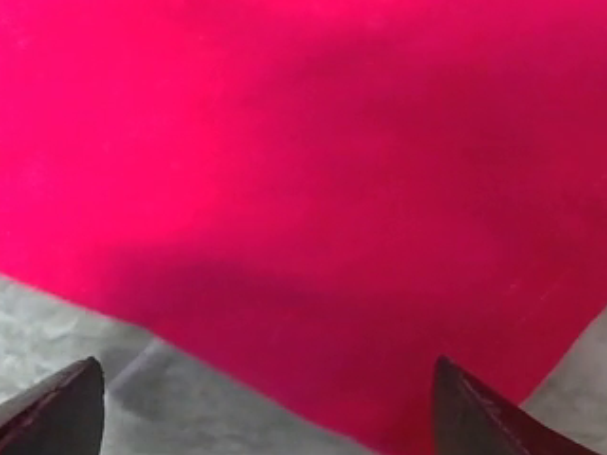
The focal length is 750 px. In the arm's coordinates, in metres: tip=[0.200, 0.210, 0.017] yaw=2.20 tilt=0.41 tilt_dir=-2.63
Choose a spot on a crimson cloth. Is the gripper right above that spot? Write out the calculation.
Crimson cloth: at (344, 110)
Spot straight below the gripper: (262, 361)
Gap right in the picture: about 0.015 m
Gap up in the picture: about 0.052 m
Picture right, in the arm's axes = (cos(yaw), sin(yaw)) = (cos(2.20), sin(2.20)) = (-0.589, 0.808)
Picture up, in the arm's axes = (-sin(yaw), cos(yaw)) = (-0.808, -0.589)
Move = gap right * picture right + gap up * picture up = 0.015 * (-0.589, 0.808) + 0.052 * (-0.808, -0.589) = (-0.051, -0.019) m
Target = tip + move = (0.200, 0.210) + (-0.051, -0.019) = (0.149, 0.191) m
Length of the move = sqrt((-0.051)^2 + (-0.019)^2) = 0.054 m
Lined up (within 0.02 m)? 0.054 >= 0.02, so no
